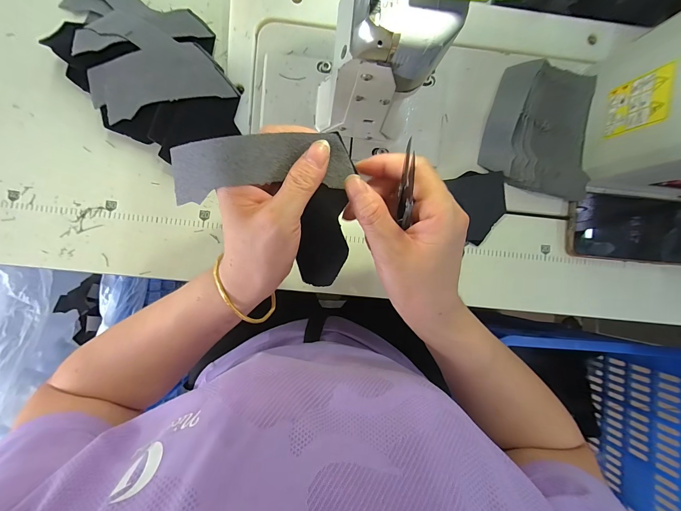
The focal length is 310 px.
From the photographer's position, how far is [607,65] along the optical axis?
32.8 centimetres

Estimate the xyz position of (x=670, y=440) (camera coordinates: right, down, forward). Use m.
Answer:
(0.647, 0.362, 0.602)

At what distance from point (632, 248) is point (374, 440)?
37.5 centimetres

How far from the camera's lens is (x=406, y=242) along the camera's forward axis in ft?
0.660

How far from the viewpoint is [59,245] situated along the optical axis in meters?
0.327

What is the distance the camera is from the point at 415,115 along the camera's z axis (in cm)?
34.5

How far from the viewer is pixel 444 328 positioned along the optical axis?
217 mm

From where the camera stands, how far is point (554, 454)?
268mm

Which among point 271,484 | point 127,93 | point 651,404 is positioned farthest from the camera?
point 651,404

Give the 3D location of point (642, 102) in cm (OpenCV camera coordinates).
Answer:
(27.7, -14.0, 28.2)

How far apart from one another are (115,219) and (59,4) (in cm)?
25.2

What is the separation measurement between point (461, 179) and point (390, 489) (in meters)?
0.293

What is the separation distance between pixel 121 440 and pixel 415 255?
222mm

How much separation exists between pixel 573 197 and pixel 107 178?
1.727 ft

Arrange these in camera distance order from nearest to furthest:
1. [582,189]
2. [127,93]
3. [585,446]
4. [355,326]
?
[585,446] → [127,93] → [582,189] → [355,326]

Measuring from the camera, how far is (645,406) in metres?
0.651

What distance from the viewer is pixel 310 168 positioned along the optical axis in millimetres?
199

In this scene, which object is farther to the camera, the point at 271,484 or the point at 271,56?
the point at 271,56

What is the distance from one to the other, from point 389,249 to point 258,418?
5.04 inches

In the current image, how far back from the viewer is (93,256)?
0.330 m

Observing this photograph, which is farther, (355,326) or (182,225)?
(355,326)

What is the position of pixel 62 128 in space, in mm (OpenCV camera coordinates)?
(-301, -138, 333)

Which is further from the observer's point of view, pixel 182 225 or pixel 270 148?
pixel 182 225
